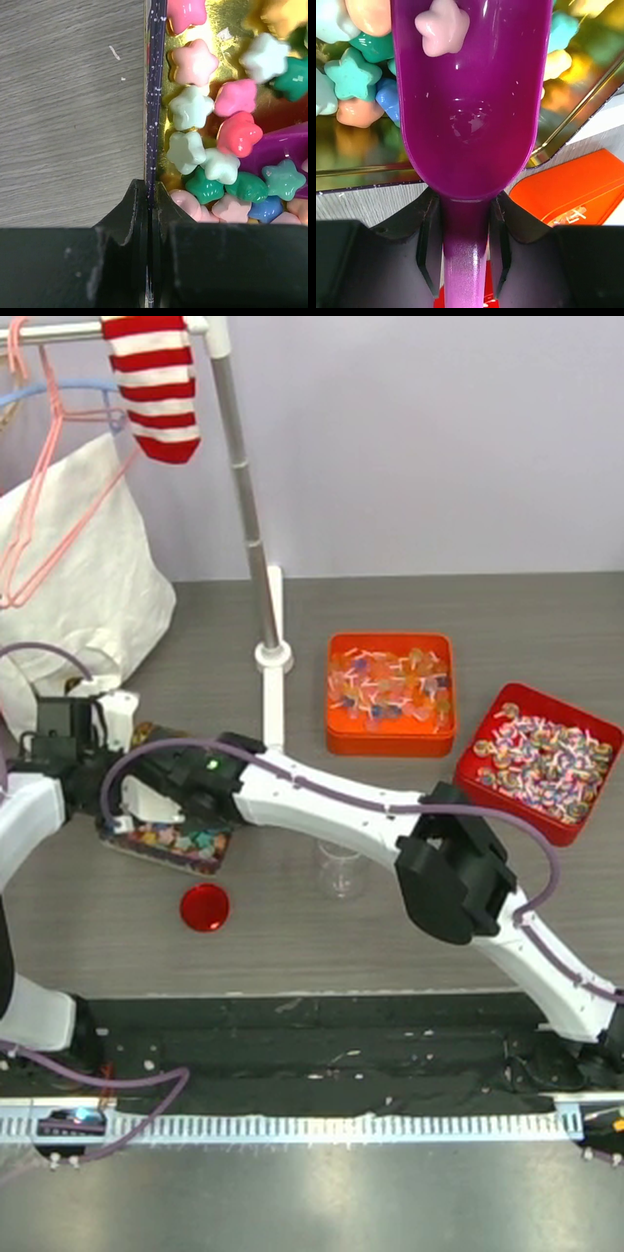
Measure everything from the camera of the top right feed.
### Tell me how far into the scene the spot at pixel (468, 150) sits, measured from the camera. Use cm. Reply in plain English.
The spot at pixel (468, 150) has a depth from the camera of 12.7cm.

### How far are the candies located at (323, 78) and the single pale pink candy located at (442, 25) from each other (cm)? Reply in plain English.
The direct distance between the candies located at (323, 78) and the single pale pink candy located at (442, 25) works out to 5.7cm.

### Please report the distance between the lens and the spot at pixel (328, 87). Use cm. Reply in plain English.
In this image, the depth of the spot at pixel (328, 87) is roughly 11.1cm.

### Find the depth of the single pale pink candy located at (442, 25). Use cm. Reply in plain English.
Looking through the camera, the single pale pink candy located at (442, 25) is about 9.9cm away.

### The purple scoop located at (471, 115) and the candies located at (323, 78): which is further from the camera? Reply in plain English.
Between the purple scoop located at (471, 115) and the candies located at (323, 78), the one lying at greater depth is the purple scoop.

